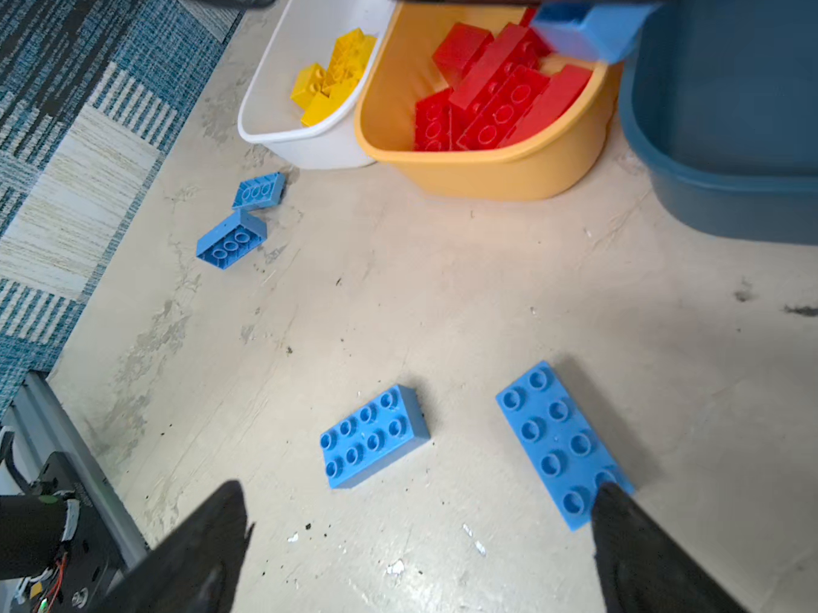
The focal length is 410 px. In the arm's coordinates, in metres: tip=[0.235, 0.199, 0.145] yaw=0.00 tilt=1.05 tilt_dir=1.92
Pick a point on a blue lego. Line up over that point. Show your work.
Blue lego: at (573, 461)
Spot straight below the gripper: (561, 517)
Gap right in the picture: about 0.013 m
Gap up in the picture: about 0.021 m
Picture right, in the arm's axes = (cos(yaw), sin(yaw)) = (cos(0.00), sin(0.00)) = (1.000, 0.000)
Picture up, in the arm's axes = (-sin(yaw), cos(yaw)) = (0.000, 1.000)
Move = gap right * picture right + gap up * picture up = 0.013 * (1.000, 0.000) + 0.021 * (0.000, 1.000) = (0.013, 0.021) m
New position = tip + move = (0.235, 0.199) + (0.013, 0.021) = (0.248, 0.220) m
Distance to move = sqrt(0.013^2 + 0.021^2) = 0.025 m
Already lined up (within 0.02 m)? 0.025 >= 0.02, so no
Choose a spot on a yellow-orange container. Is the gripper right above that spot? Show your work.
Yellow-orange container: at (524, 172)
Spot straight below the gripper: (561, 517)
Gap right in the picture: about 0.016 m (measured in the arm's xy plane; from this camera angle, the point appears left of the landing spot)
Gap up in the picture: about 0.154 m
Picture right, in the arm's axes = (cos(yaw), sin(yaw)) = (cos(0.00), sin(0.00)) = (1.000, 0.000)
Picture up, in the arm's axes = (-sin(yaw), cos(yaw)) = (0.000, 1.000)
Move = gap right * picture right + gap up * picture up = 0.016 * (1.000, 0.000) + 0.154 * (0.000, 1.000) = (0.016, 0.154) m
New position = tip + move = (0.235, 0.199) + (0.016, 0.154) = (0.251, 0.353) m
Distance to move = sqrt(0.016^2 + 0.154^2) = 0.155 m
Lined up (within 0.02 m)? 0.155 >= 0.02, so no
